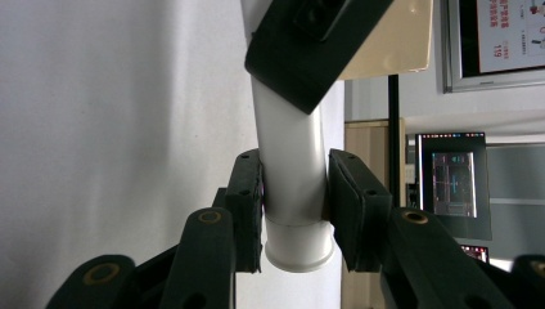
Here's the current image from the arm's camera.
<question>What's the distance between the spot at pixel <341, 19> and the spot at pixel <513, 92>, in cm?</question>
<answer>166.5 centimeters</answer>
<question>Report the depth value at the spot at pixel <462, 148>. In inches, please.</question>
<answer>62.7 inches</answer>
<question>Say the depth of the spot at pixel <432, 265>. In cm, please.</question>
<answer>5.1 centimeters</answer>
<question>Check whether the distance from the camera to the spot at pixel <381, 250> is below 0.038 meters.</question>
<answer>nope</answer>
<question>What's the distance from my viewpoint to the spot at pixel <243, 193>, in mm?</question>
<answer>71 millimeters</answer>
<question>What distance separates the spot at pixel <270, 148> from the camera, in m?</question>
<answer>0.078 meters</answer>
